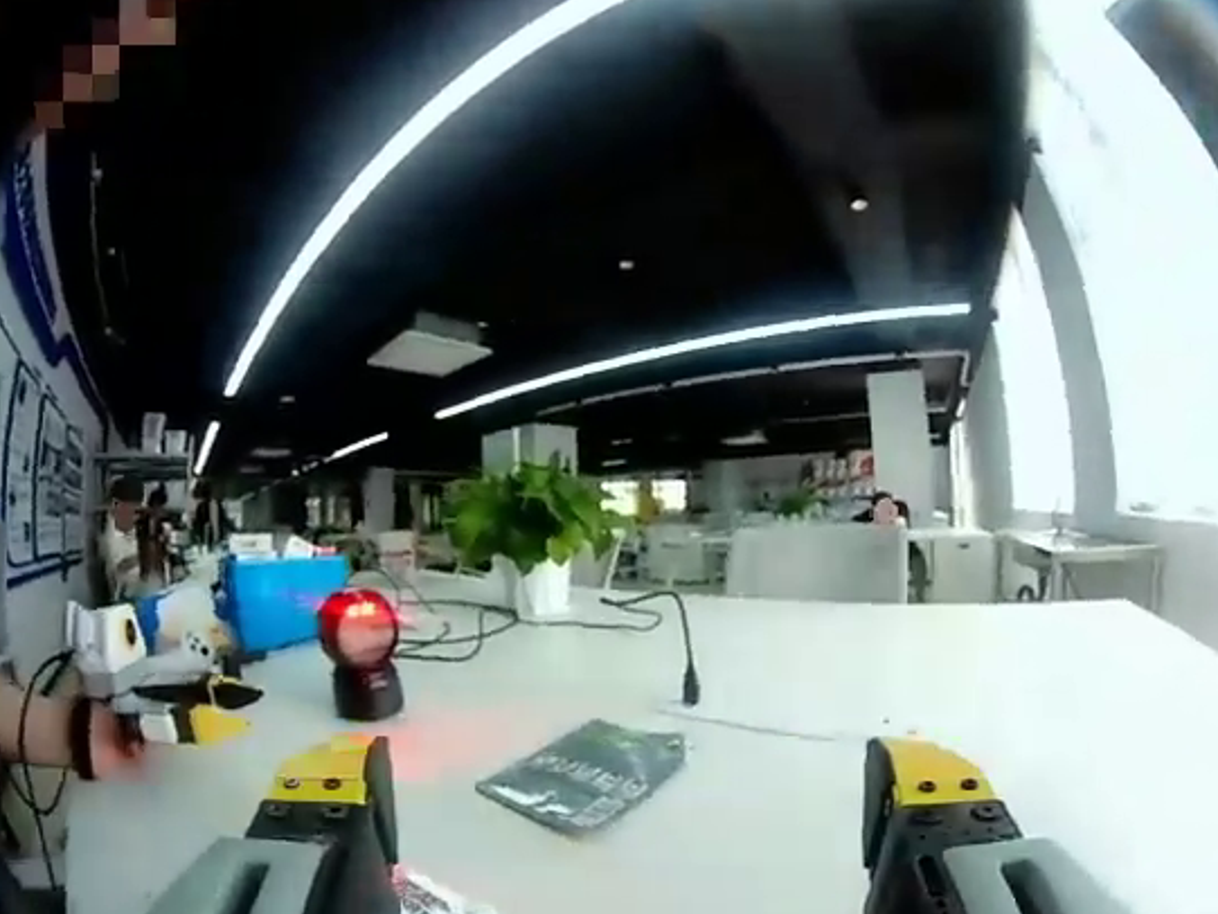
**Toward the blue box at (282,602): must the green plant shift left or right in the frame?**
left

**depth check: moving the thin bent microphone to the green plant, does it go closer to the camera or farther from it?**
farther

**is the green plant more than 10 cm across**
yes

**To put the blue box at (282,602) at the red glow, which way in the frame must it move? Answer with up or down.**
down

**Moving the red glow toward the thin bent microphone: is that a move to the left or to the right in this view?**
right

